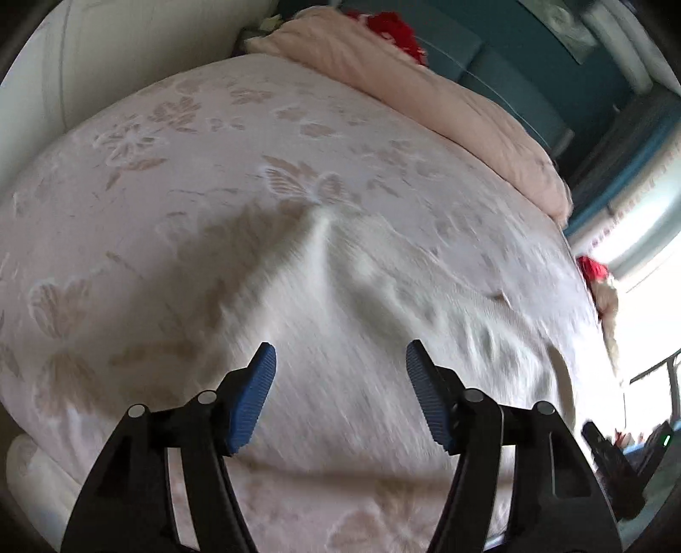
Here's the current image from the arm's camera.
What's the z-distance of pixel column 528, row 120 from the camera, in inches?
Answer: around 49.5 inches
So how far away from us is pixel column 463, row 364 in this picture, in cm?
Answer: around 25.7 centimeters
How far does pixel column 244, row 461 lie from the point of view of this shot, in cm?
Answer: around 13.6 centimeters
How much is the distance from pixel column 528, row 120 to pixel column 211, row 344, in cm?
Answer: around 216.8 centimeters
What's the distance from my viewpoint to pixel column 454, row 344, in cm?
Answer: around 26.8 centimeters
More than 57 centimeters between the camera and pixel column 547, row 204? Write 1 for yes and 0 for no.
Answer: 1
